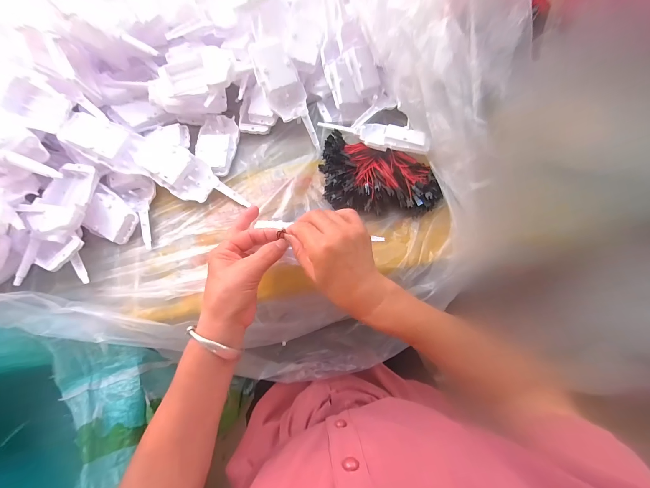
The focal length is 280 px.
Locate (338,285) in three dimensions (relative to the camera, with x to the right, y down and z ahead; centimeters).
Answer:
(1.2, 3.9, 25.9)

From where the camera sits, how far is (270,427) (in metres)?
0.390

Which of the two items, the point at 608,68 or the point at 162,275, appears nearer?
the point at 162,275

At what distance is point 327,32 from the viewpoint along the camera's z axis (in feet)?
1.326

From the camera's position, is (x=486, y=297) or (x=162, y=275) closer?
(x=162, y=275)

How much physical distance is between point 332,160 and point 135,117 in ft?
1.033

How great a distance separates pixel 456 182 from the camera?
0.366 metres

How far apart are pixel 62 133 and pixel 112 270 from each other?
0.619 ft

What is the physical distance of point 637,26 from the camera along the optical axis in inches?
22.28

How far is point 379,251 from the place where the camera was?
0.384 m

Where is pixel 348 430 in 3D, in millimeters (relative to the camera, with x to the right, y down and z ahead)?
(22, 174, 258)

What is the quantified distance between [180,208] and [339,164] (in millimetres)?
247

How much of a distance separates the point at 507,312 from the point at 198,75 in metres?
1.626

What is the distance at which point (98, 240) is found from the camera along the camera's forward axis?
398mm

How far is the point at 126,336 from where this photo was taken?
1.102 feet

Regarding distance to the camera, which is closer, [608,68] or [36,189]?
[36,189]

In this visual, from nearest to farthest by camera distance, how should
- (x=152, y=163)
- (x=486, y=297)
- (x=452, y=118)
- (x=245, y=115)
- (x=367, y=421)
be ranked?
(x=367, y=421) → (x=452, y=118) → (x=152, y=163) → (x=245, y=115) → (x=486, y=297)

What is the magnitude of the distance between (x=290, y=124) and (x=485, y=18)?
0.280 metres

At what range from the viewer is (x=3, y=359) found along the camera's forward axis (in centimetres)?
35.6

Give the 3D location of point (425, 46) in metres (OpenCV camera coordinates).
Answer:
(0.124, -0.244, 0.341)

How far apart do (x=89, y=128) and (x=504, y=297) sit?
165.0cm

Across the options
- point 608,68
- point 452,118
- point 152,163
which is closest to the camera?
point 452,118

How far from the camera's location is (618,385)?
1.077 metres
